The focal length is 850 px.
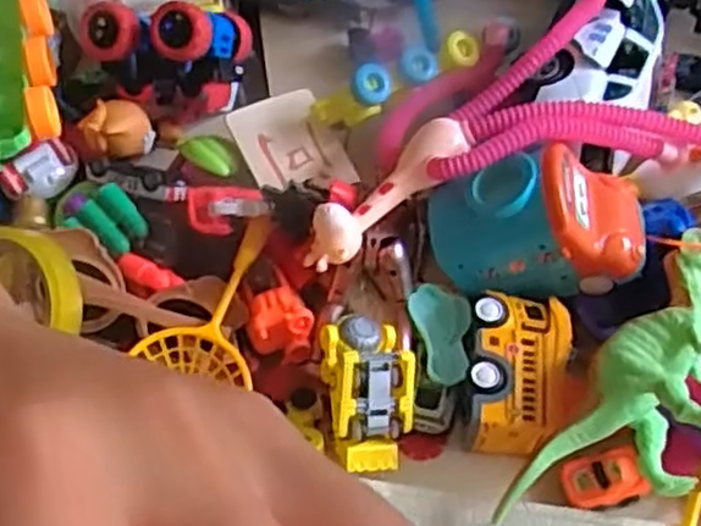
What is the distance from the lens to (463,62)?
56.8 centimetres

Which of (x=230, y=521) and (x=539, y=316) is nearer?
(x=230, y=521)

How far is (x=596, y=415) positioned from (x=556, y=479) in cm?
6.1

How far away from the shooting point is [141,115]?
590mm

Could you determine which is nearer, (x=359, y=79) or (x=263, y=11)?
(x=359, y=79)

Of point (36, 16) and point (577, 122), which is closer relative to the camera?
point (577, 122)

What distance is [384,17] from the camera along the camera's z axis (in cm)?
69.5

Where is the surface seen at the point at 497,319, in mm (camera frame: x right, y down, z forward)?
(86, 33, 496)

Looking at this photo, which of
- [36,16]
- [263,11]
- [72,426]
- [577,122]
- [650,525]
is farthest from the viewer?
[263,11]

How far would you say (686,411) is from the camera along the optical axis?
410 millimetres

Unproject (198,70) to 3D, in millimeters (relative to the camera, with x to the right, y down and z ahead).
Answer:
(-103, -131, 581)

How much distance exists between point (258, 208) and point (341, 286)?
70mm

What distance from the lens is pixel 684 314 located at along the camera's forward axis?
446mm

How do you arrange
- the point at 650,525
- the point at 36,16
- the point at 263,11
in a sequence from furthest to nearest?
the point at 263,11 > the point at 36,16 > the point at 650,525

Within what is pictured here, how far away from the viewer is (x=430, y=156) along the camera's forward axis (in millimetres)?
502

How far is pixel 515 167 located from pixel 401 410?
0.502 ft

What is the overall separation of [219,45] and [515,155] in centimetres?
22.7

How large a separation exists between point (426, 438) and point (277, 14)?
1.291 feet

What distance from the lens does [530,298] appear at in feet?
1.677

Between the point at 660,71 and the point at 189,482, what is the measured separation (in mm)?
509

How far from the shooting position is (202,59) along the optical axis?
57.6 centimetres

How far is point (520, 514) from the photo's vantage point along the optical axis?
452mm

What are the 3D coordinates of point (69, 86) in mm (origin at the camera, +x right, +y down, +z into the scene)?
(-216, -136, 660)
